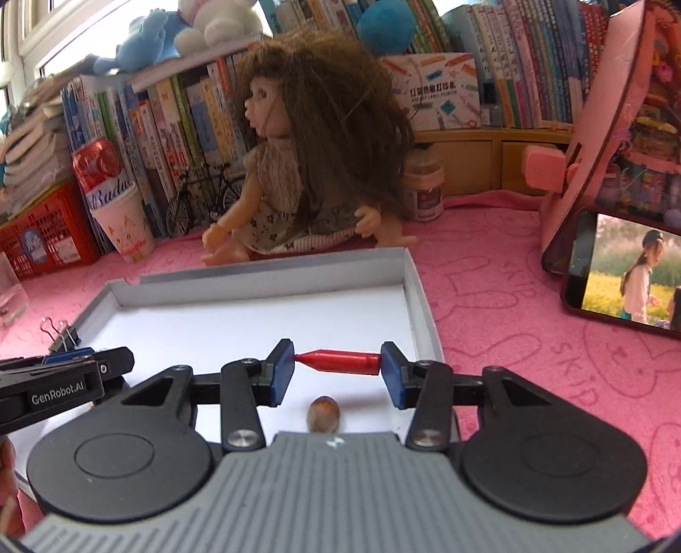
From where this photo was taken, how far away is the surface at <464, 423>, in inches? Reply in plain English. Somewhere near 5.7 inches.
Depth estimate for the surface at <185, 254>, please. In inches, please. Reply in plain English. Around 14.9 inches.
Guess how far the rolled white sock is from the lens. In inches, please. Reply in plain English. The camera can't see the rolled white sock from here.
